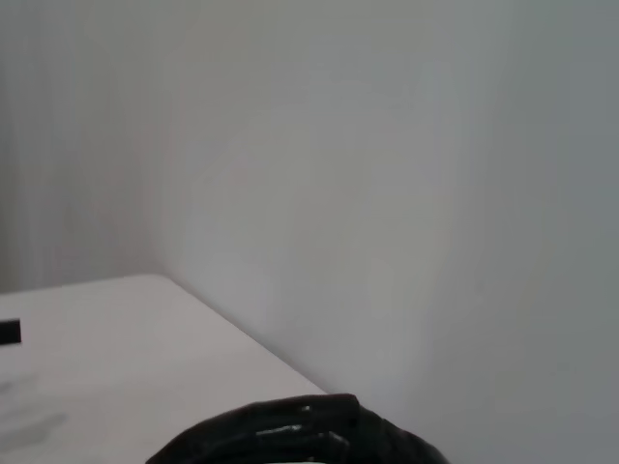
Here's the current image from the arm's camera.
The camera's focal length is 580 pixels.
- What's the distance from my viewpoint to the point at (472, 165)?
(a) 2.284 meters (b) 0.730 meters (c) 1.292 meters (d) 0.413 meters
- d
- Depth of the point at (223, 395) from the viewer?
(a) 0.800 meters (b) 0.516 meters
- b
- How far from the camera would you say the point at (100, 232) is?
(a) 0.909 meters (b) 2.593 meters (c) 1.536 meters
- a
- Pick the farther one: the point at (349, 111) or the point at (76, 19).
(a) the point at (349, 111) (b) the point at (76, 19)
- b
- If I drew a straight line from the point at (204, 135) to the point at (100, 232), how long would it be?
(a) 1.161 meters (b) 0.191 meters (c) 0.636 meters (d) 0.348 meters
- d
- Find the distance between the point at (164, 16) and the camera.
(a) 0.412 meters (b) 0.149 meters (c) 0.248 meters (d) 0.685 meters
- d
